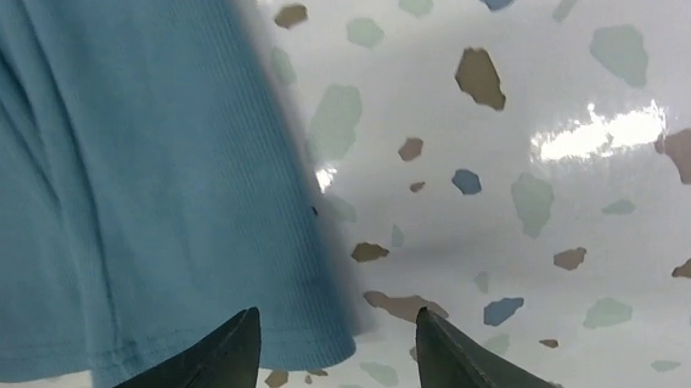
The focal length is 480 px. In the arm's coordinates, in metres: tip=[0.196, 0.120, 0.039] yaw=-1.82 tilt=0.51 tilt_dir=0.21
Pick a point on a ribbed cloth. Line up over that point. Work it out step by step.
Ribbed cloth: pixel (128, 204)
Going straight down, the gripper lands at: (359, 278)
Offset right in the picture ≈ -0.092 m
Offset up in the picture ≈ 0.023 m
Picture right, in the arm's axes = (cos(yaw), sin(yaw)) = (cos(-1.82), sin(-1.82)) = (-0.247, -0.969)
Picture up, in the arm's axes = (-sin(yaw), cos(yaw)) = (0.969, -0.247)
Move = offset right × picture right + offset up × picture up = -0.092 × (-0.247, -0.969) + 0.023 × (0.969, -0.247) = (0.045, 0.083) m
New position = tip + move = (0.196, 0.120) + (0.045, 0.083) = (0.241, 0.203) m
Length of the move = √(0.045² + 0.083²) = 0.094 m
Lined up already (within 0.02 m)? 0.094 ≥ 0.02, so no
